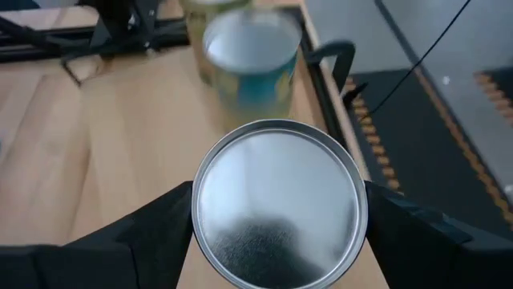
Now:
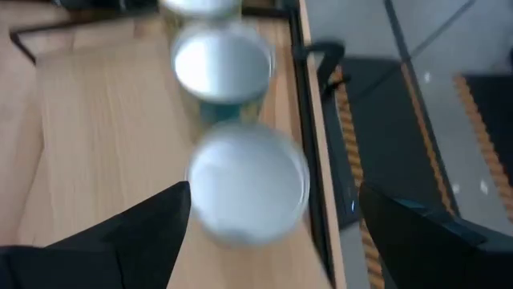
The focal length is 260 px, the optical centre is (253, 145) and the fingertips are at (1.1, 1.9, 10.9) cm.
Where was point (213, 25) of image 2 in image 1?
[242, 12]
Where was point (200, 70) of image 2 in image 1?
[233, 49]
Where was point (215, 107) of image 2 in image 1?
[252, 78]
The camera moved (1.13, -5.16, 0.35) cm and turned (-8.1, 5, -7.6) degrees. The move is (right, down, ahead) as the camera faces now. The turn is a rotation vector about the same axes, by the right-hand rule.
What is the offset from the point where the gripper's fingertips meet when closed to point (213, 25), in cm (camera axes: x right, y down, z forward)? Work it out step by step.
Same point in image 1: (242, 12)
Lens distortion: small
Corrected for the turn = (242, 12) rotated by (8.1, -5, 7.6) degrees = (239, -41)
Shift in y = -41 − 25 = -66 px
Pixels from centre = -41 − 145 = -186 px
Depth = (focal length × move down − pixels from centre × move ahead) ÷ shift = (260 × (-5.16) − (-186) × 0.35) ÷ (-66) = (-1341.6 − (-65.1)) ÷ (-66) = -1276.5 ÷ (-66) = 19.3 cm
Right of the camera = (x − centre x) × depth ÷ focal length = (213 − 253) × 19.3 ÷ 260 = -3.0 cm
Down from the camera = (y − centre y) × depth ÷ focal length = (25 − 145) × 19.3 ÷ 260 = -8.9 cm
Offset = (right, down, depth) − fingertips = (-3.0, -8.9, 19.3) − (1.1, 1.9, 10.9) = (-4.1, -10.8, 8.4) cm
Would closing now pinch that exact spot? no
